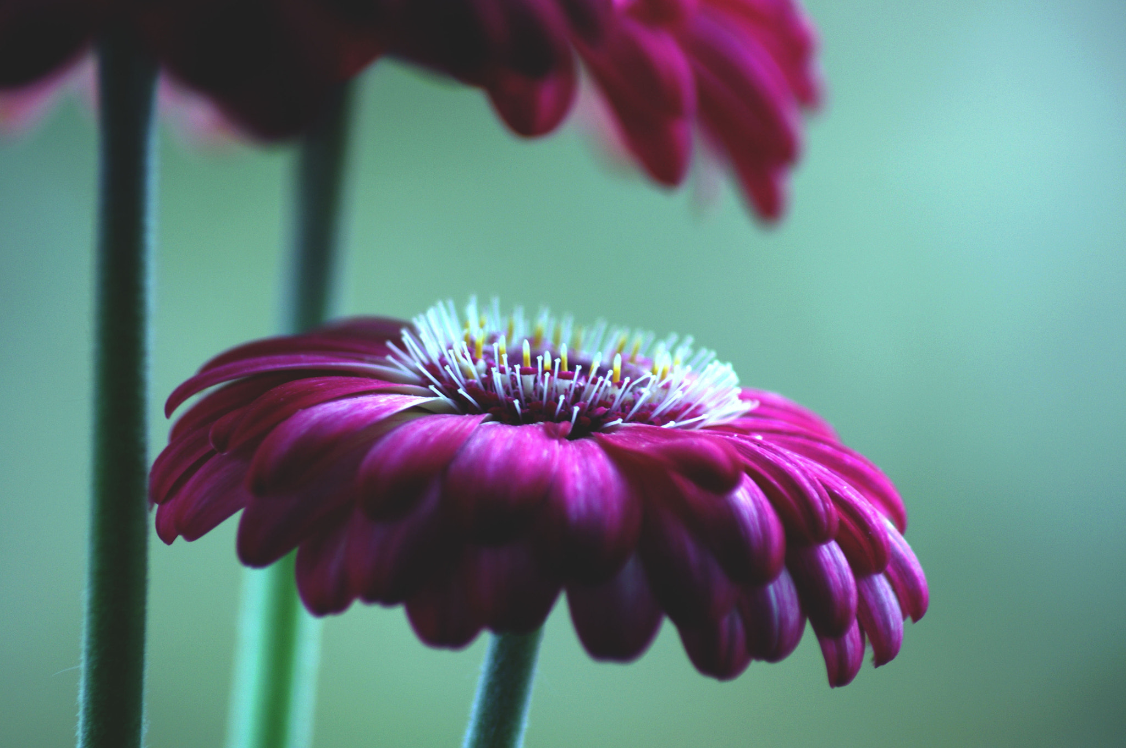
In this image, the depth of the magenta petal at (277, 367) is roughly 13.9 centimeters.
From the magenta petal at (277, 367) to the flower petal at (294, 403) it is 1.0 centimeters.
The distance between the lens and the pink gerbera daisy at (544, 487) is 11.9 centimeters.
Comparing the flower center disc and pixel (429, 608), the smaller distance from the camera belongs to pixel (429, 608).
